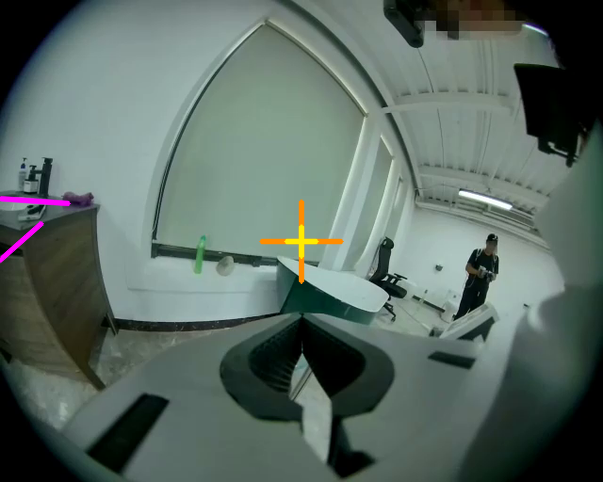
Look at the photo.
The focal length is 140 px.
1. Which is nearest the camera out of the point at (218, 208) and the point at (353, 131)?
the point at (218, 208)
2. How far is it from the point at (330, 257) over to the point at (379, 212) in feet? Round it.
4 feet
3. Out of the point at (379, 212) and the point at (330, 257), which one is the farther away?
the point at (379, 212)
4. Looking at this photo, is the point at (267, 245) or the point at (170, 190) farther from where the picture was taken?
the point at (267, 245)
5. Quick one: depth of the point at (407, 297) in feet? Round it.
10 feet
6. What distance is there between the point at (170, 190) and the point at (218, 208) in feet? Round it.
1 foot
